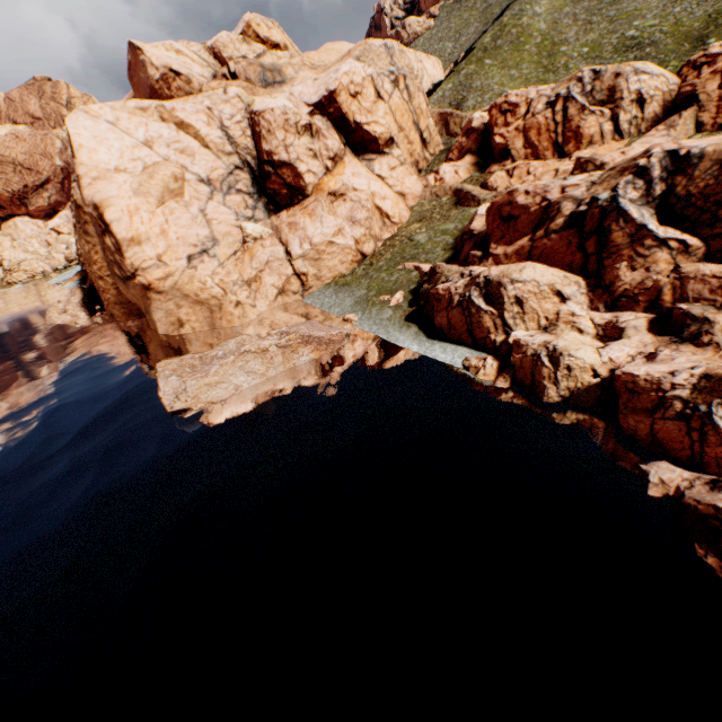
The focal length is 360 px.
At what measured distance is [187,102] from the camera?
41062 millimetres

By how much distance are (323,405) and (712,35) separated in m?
65.9

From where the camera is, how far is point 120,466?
18.3 meters

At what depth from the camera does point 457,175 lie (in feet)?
143

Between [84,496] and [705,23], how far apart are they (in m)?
82.2

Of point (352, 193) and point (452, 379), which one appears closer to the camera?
point (452, 379)

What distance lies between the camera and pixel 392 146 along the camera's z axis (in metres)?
44.1

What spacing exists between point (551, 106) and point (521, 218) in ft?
80.1

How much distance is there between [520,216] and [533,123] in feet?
77.6

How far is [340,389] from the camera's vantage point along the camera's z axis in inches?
831

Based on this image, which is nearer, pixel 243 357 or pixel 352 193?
pixel 243 357

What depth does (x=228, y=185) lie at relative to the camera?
4109 centimetres

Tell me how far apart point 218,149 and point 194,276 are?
17300mm

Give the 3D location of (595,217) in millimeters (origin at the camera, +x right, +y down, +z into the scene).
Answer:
(12371, -7601, 19078)

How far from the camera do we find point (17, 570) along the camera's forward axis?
13906mm

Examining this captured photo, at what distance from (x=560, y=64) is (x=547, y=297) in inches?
2407

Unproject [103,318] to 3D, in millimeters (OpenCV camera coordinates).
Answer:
(-29656, -4867, 41531)

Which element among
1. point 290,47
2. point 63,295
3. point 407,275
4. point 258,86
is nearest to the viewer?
point 407,275

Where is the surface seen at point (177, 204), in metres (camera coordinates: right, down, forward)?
(-18.85, -16.07, 37.12)

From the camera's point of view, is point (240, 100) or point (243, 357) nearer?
point (243, 357)

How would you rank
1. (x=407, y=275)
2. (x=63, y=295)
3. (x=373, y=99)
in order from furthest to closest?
(x=63, y=295) > (x=373, y=99) > (x=407, y=275)

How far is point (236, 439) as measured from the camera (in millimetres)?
18656

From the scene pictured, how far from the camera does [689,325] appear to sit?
51.1 ft
